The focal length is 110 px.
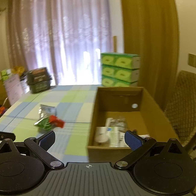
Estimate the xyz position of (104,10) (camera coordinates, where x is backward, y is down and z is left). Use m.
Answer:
(-1.255, -1.235, -0.120)

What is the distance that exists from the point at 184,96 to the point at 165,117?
572 mm

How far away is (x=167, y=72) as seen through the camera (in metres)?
0.83

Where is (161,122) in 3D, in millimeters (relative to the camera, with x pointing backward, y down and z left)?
(-299, 72, -196)

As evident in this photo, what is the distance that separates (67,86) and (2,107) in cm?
89.7

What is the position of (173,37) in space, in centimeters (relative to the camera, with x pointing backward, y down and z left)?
(-68.2, -50.6, -63.4)

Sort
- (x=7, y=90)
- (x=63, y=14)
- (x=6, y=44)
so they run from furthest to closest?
(x=6, y=44), (x=63, y=14), (x=7, y=90)

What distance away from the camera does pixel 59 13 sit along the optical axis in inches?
49.68

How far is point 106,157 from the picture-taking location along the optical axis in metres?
0.21

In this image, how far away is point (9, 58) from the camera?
1.54m

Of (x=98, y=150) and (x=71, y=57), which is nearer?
(x=98, y=150)

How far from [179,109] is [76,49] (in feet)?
4.92

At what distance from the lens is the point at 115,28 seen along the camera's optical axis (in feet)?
4.13

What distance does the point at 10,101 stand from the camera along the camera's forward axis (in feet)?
3.59

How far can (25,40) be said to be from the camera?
142.2 cm

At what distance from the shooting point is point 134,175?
0.04 metres

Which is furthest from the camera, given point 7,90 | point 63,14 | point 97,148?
point 63,14

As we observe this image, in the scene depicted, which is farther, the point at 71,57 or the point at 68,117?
the point at 71,57

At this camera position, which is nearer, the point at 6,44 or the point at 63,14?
the point at 63,14

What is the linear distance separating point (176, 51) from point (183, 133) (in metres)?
0.65

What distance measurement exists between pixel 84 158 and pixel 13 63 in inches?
84.85

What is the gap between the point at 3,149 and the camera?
0.173 feet

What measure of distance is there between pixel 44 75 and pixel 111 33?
114.8cm
